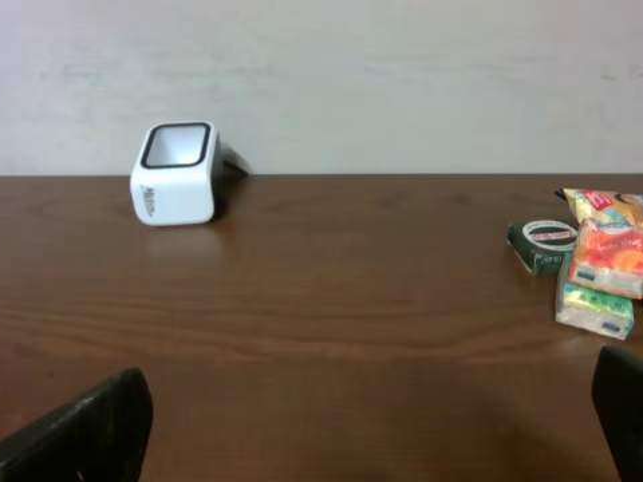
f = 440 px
**Does the packet near (592, 309) lie left or right of the jaws? Tell me briefly.**
Right.

**What depth does the camera see the packet near (592, 309) at? Answer in mm. Tell me briefly.**
Close to 331 mm.

